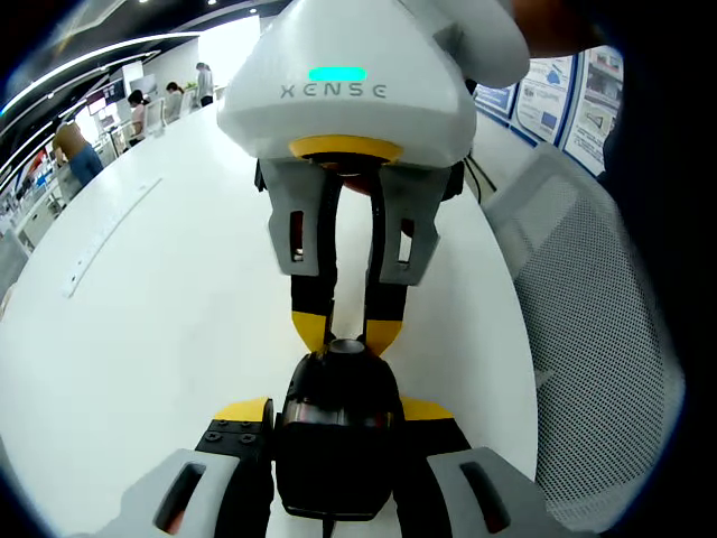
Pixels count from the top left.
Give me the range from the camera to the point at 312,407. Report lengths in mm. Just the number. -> 73
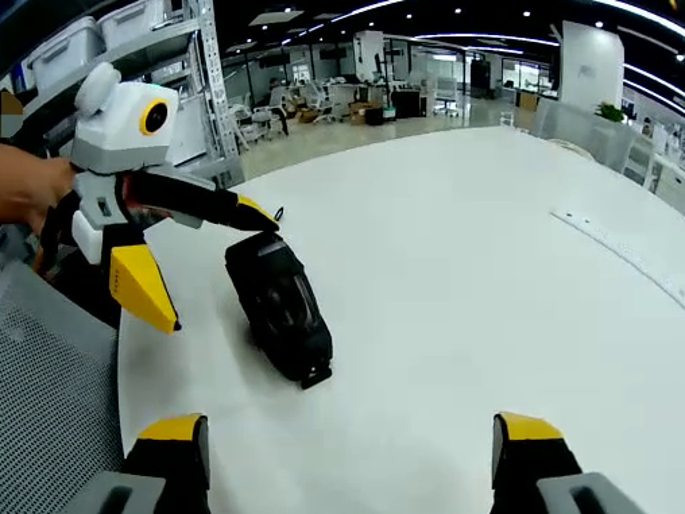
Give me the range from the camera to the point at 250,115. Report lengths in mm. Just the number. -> 4250
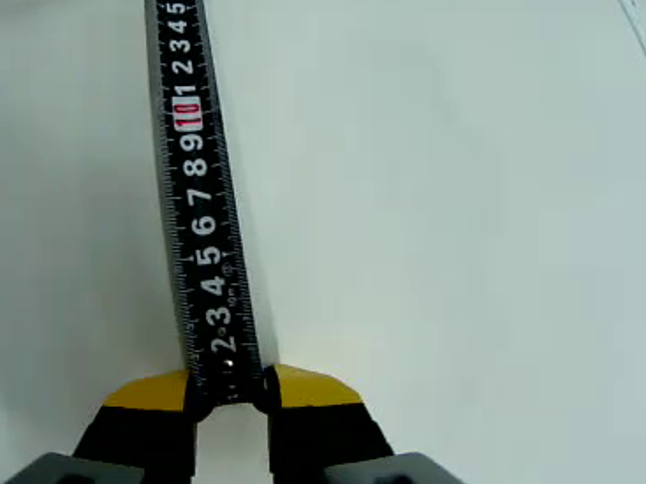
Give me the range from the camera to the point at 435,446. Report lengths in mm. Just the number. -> 149
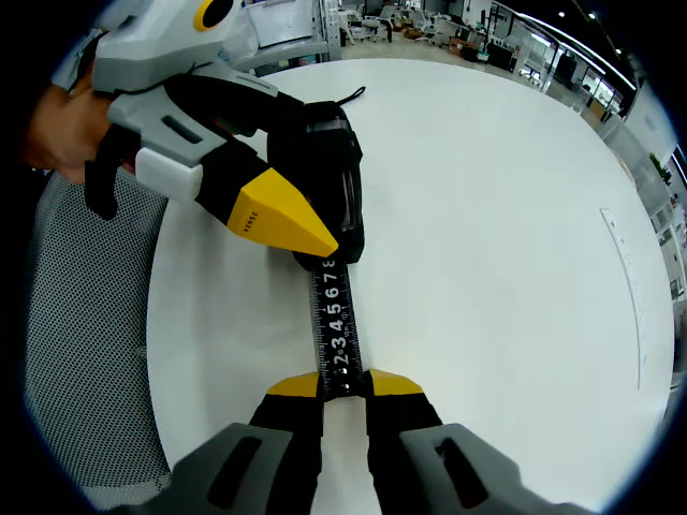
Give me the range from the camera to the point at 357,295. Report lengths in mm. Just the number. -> 144
